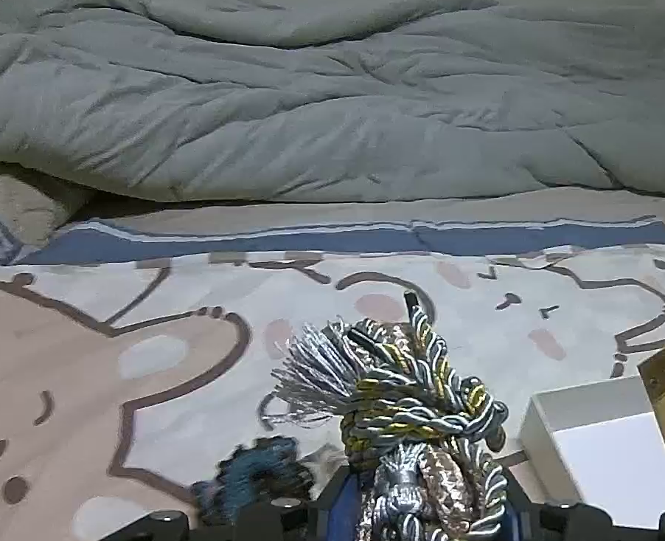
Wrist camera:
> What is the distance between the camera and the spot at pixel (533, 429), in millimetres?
Around 380 mm.
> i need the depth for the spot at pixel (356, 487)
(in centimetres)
Maybe 12.8 cm.
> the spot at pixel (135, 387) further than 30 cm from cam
Yes.
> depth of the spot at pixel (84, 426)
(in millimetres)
Its depth is about 405 mm.
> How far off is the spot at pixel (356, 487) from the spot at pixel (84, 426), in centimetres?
Roughly 35.5 cm in a straight line.
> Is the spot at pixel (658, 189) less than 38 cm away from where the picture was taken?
No.
